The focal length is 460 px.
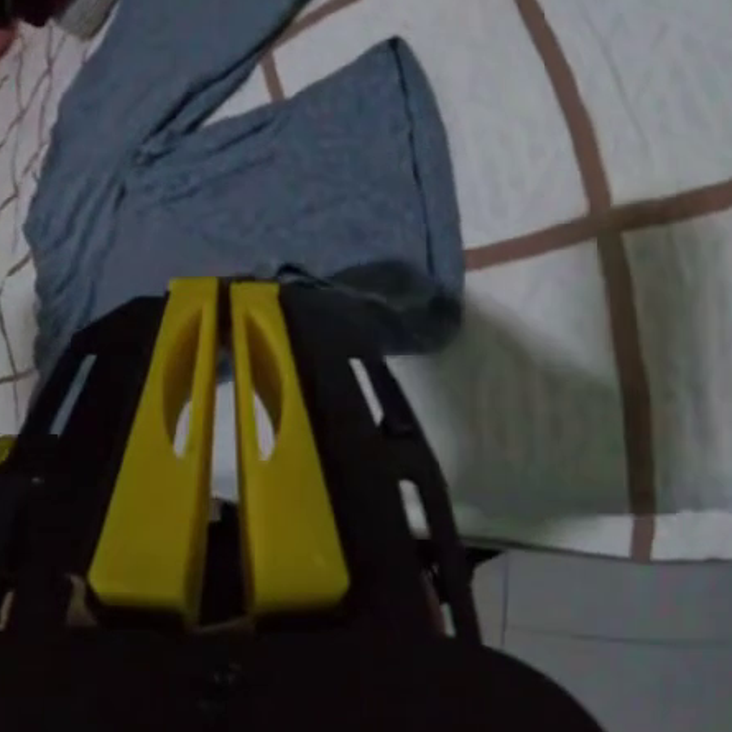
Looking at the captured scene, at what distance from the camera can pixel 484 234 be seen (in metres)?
0.276

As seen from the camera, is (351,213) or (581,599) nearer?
(351,213)

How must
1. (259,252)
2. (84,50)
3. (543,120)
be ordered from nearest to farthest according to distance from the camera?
(543,120) < (259,252) < (84,50)

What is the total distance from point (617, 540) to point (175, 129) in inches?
20.06

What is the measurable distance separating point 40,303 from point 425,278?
654mm

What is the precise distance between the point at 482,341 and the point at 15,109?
1.228 meters

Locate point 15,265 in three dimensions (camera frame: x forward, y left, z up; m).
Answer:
(0.739, 0.702, 0.210)

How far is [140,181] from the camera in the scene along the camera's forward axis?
1.392ft

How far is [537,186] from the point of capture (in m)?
0.255

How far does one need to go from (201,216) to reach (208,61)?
0.154 m

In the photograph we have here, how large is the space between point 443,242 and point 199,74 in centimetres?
29.1

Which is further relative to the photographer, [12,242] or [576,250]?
[12,242]

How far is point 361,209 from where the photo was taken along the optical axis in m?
0.315

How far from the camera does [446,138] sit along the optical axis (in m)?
0.281

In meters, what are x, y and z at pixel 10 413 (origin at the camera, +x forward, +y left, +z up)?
(0.774, 0.740, -0.111)

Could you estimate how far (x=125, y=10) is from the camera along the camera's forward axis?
1.553 feet

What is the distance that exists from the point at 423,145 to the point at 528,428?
7.29 inches

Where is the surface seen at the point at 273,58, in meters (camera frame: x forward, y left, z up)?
(0.347, 0.064, 0.269)

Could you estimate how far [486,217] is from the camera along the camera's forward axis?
274mm

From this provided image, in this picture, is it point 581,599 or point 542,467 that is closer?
point 542,467

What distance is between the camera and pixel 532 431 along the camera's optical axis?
0.267m

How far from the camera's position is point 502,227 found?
269 millimetres

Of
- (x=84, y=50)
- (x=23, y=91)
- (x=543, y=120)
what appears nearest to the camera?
(x=543, y=120)
